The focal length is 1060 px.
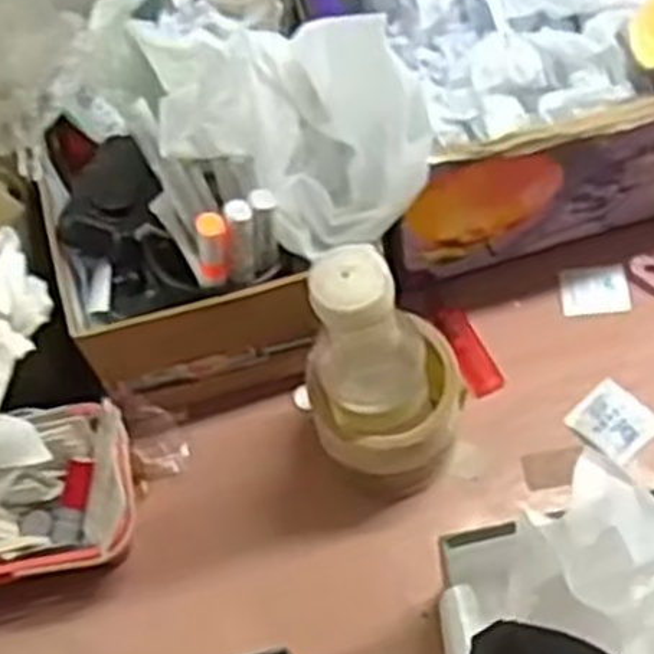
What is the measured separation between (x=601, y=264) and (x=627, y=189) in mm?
61

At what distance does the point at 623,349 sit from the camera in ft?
2.300

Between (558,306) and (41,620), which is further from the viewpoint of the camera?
(558,306)

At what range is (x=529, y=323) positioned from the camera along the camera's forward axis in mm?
712

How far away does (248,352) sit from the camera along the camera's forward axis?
669 mm

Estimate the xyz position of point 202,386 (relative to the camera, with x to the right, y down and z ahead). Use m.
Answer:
(-0.077, 0.038, 0.670)

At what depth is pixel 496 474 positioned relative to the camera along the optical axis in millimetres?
660

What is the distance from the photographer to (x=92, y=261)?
65.6cm

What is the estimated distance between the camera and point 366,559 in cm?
64.4

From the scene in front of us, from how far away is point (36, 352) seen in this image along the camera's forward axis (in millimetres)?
596

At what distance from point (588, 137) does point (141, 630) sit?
0.394 meters

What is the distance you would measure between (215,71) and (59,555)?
27.6cm

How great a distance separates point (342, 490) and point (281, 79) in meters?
0.248

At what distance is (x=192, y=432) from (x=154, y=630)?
4.99 inches

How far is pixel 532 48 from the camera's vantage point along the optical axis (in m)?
0.609

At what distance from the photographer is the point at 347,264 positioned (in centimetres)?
52.2

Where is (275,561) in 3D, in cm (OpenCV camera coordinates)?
(-3.2, 14.7, 65.8)

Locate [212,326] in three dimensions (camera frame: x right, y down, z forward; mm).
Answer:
(-69, 1, 663)

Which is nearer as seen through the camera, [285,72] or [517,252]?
[285,72]

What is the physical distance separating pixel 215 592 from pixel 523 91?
13.86 inches
